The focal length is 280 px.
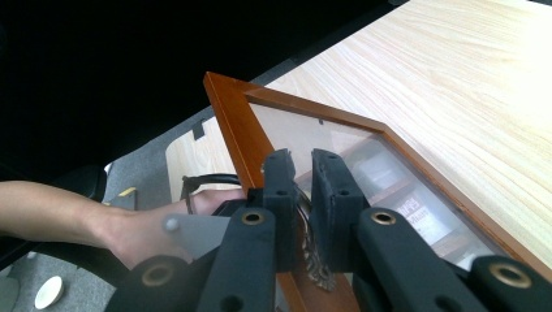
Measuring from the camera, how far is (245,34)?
0.748 metres

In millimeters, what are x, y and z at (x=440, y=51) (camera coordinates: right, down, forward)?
(242, -153, 411)

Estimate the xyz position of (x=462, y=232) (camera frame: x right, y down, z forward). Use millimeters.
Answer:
(147, 60, 221)

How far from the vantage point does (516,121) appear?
0.305 metres

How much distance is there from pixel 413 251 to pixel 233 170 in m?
0.382

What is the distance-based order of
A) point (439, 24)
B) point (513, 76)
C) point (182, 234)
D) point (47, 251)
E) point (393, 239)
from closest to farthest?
point (393, 239), point (182, 234), point (513, 76), point (47, 251), point (439, 24)

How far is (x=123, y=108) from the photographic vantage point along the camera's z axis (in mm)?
705

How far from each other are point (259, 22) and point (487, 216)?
0.693m

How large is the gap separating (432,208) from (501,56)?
266mm

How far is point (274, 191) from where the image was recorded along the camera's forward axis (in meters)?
0.083

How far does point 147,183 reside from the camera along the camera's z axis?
1.679 metres

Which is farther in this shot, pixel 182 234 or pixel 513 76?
pixel 513 76

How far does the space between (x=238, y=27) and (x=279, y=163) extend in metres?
0.718

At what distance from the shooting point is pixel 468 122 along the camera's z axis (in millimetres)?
326

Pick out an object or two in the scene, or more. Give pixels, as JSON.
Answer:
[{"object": "glass lid", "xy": [365, 156]}]

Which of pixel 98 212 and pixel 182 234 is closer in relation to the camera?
pixel 182 234

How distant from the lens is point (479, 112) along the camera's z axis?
1.078ft

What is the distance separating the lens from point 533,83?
32.5cm
